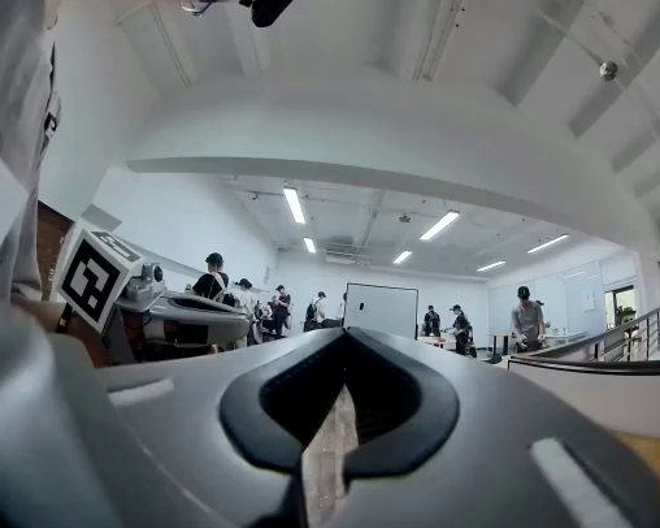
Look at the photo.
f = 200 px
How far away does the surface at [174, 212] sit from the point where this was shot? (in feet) 8.9
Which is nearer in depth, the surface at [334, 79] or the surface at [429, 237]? surface at [334, 79]
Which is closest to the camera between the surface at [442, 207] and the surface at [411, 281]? surface at [442, 207]
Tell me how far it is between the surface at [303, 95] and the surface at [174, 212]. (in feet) 9.0
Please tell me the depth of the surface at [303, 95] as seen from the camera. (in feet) 4.3
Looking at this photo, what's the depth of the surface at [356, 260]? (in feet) 19.6
